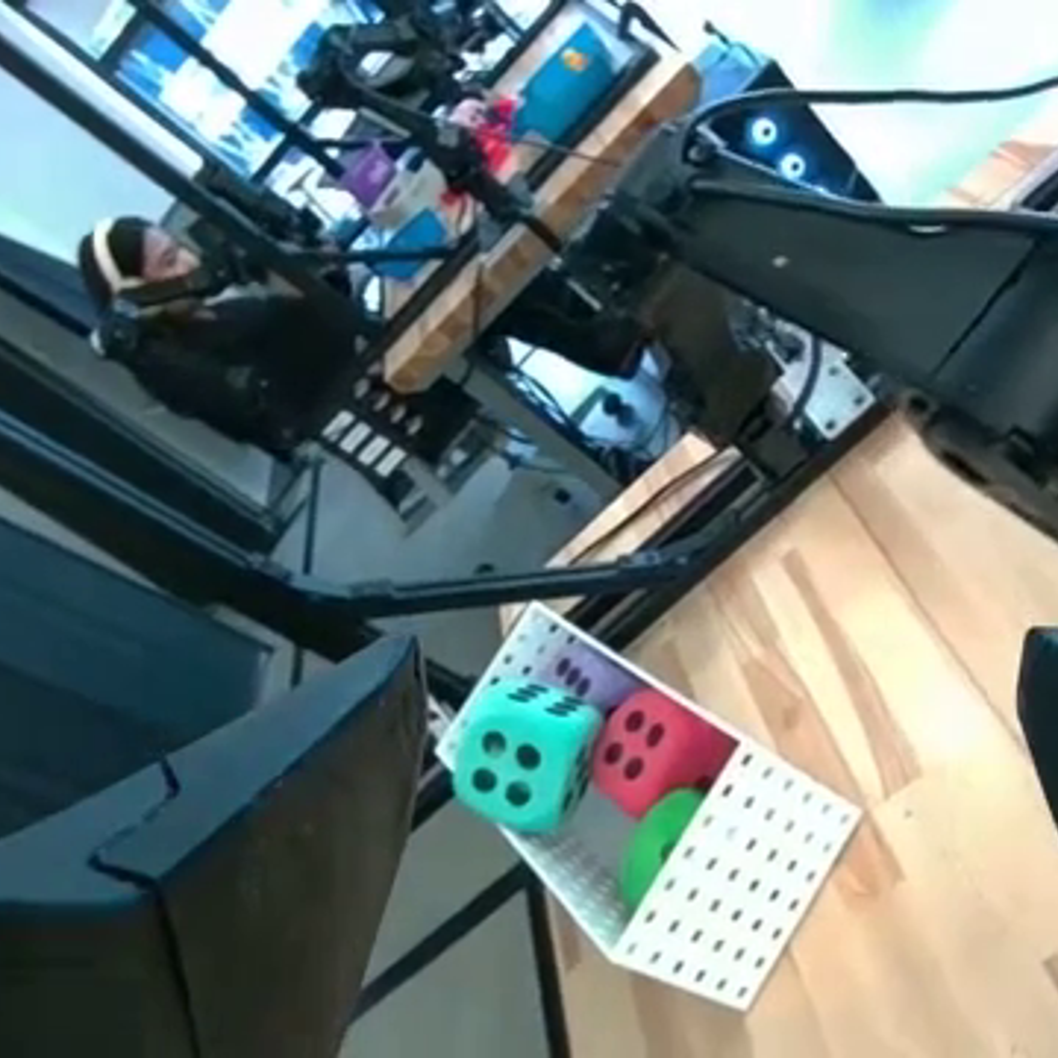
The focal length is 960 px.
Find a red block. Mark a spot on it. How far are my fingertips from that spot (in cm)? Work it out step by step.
Where the fingertips would meet: pixel (743, 690), depth: about 10.9 cm
Red block: pixel (662, 750), depth: about 61.4 cm
Forward = object depth - fingertip depth = 61.4 - 10.9 = 50.5 cm
Right of the fingertips: about -0.3 cm
Down from the fingertips: about 12.5 cm
Distance = sqrt(forward^2 + right^2 + down^2) = sqrt(50.5^2 + (-0.3)^2 + 12.5^2) = 52.0 cm
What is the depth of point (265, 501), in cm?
400.0
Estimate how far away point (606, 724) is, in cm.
67.4
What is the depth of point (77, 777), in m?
2.846
